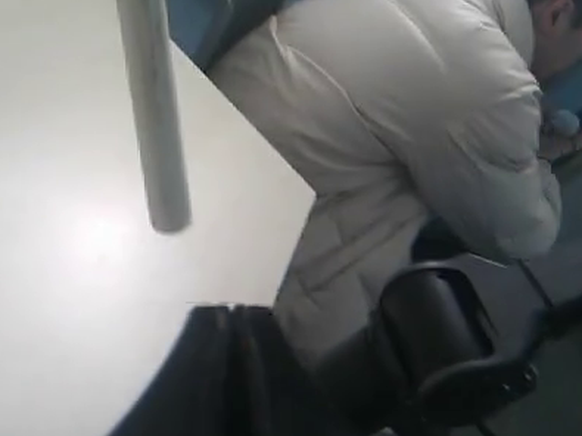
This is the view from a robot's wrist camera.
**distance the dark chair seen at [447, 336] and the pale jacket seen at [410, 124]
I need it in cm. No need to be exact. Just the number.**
61

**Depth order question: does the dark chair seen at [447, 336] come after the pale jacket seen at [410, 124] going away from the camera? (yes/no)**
no

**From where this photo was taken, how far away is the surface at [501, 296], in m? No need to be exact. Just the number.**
0.52

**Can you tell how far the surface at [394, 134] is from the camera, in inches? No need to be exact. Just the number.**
42

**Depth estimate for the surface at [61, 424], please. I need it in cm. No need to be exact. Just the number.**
41

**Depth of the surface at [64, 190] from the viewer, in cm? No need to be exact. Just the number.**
54

